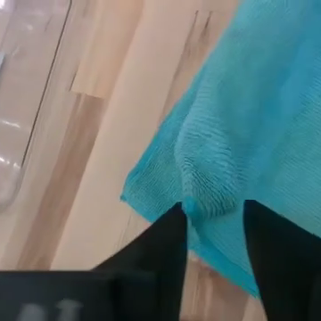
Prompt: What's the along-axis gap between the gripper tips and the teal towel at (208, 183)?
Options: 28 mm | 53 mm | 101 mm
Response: 28 mm

